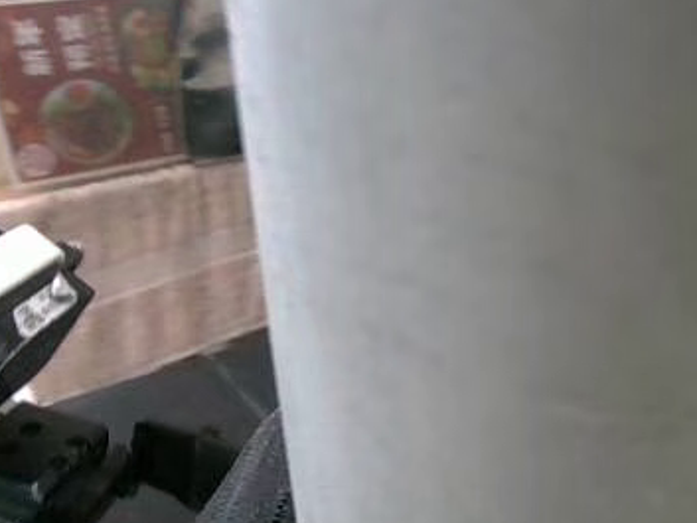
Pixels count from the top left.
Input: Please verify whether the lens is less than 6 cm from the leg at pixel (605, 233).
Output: Yes.
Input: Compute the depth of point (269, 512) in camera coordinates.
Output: 7 cm.
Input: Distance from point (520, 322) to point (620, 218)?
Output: 1 cm.
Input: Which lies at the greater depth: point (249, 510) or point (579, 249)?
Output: Point (249, 510).
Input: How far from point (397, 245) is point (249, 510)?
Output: 3 cm.
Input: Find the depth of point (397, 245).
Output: 5 cm.
